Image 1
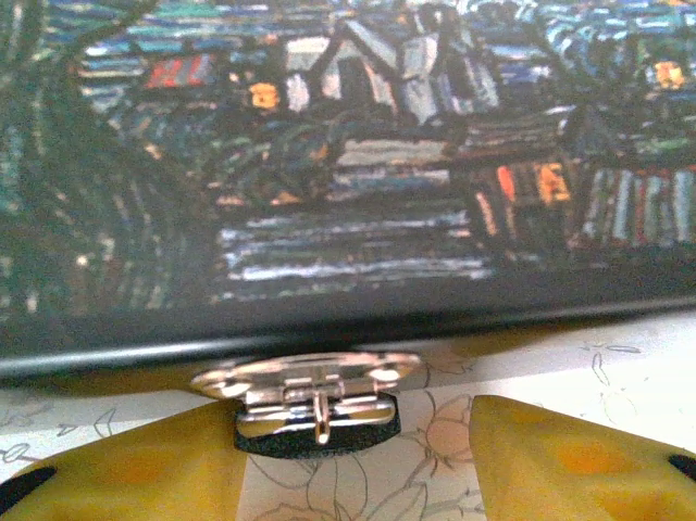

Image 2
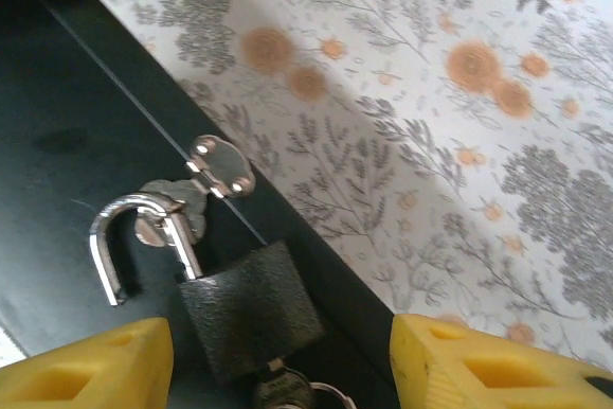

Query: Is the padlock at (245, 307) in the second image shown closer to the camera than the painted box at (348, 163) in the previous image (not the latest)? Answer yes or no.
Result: No.
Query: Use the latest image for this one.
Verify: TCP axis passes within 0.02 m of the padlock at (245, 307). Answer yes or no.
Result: Yes.
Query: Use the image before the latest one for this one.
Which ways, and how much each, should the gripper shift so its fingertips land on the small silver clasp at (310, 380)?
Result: 0.009 m to the left, 0.022 m up and 0.013 m back.
